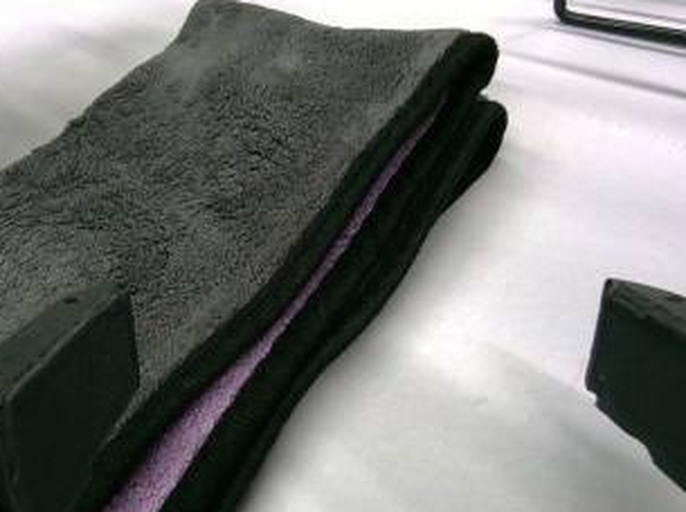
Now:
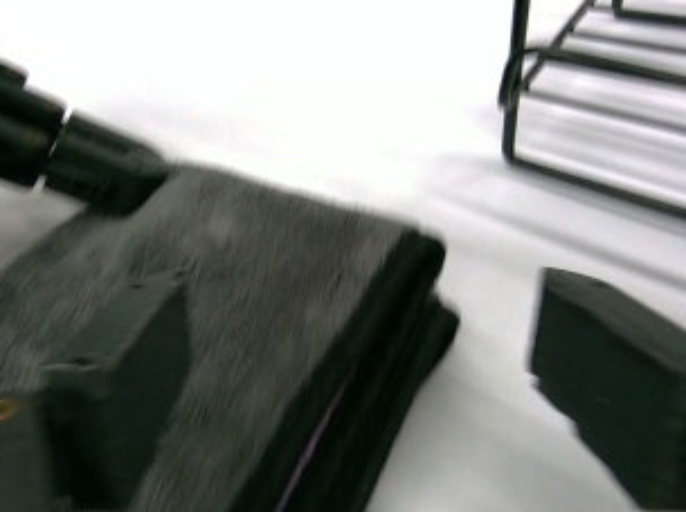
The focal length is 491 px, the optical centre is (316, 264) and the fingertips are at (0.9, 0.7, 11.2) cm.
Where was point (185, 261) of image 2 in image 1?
[255, 89]
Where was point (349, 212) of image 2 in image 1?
[410, 31]
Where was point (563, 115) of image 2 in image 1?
out of view
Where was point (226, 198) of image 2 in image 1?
[293, 37]
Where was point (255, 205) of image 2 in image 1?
[321, 40]
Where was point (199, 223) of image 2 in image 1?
[268, 58]
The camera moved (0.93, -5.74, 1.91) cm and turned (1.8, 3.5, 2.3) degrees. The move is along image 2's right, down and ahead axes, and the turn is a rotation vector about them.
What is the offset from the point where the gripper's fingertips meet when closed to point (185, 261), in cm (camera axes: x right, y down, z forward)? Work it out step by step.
Same point in image 1: (255, 89)
Lens distortion: small
Corrected for the turn = (255, 89) rotated by (-1.8, -3.5, -2.3) degrees = (218, 108)
Parallax in y = 108 − 261 = -153 px
Pixels from centre = 108 − 264 = -156 px
Depth = (focal length × move down − pixels from centre × move ahead) ÷ parallax = (491 × (-5.74) − (-156) × 1.91) ÷ (-153) = (-2818.34 − (-297.96)) ÷ (-153) = -2520.38 ÷ (-153) = 16.5 cm
Right of the camera = (x − centre x) × depth ÷ focal length = (185 − 316) × 16.5 ÷ 491 = -4.4 cm
Down from the camera = (y − centre y) × depth ÷ focal length = (261 − 264) × 16.5 ÷ 491 = -0.1 cm
Offset = (right, down, depth) − fingertips = (-4.4, -0.1, 16.5) − (0.9, 0.7, 11.2) = (-5.3, -0.8, 5.3) cm
Between the fingers? no
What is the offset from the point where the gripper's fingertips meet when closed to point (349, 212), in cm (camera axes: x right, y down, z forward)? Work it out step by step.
Same point in image 1: (410, 31)
Lens distortion: small
Corrected for the turn = (410, 31) rotated by (-1.8, -3.5, -2.3) degrees = (369, 49)
Parallax in y = 49 − 212 = -163 px
Pixels from centre = 49 − 264 = -215 px
Depth = (focal length × move down − pixels from centre × move ahead) ÷ parallax = (491 × (-5.74) − (-215) × 1.91) ÷ (-163) = (-2818.34 − (-410.65)) ÷ (-163) = -2407.69 ÷ (-163) = 14.8 cm
Right of the camera = (x − centre x) × depth ÷ focal length = (349 − 316) × 14.8 ÷ 491 = 1.0 cm
Down from the camera = (y − centre y) × depth ÷ focal length = (212 − 264) × 14.8 ÷ 491 = -1.6 cm
Offset = (right, down, depth) − fingertips = (1.0, -1.6, 14.8) − (0.9, 0.7, 11.2) = (0.1, -2.3, 3.6) cm
Between the fingers? no
